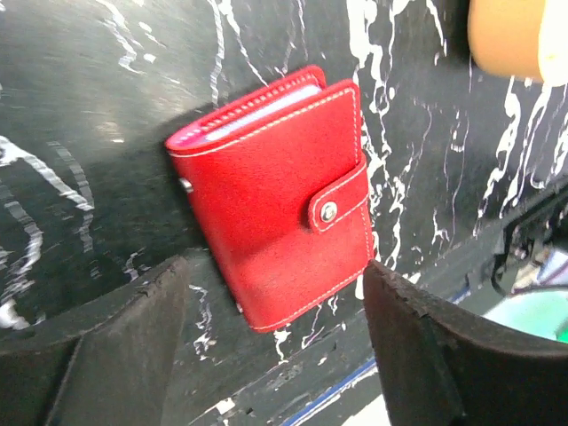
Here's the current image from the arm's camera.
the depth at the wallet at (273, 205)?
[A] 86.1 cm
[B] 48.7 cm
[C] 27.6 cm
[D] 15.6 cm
[D] 15.6 cm

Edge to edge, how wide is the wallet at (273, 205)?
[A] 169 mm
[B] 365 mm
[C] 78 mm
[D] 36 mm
[C] 78 mm

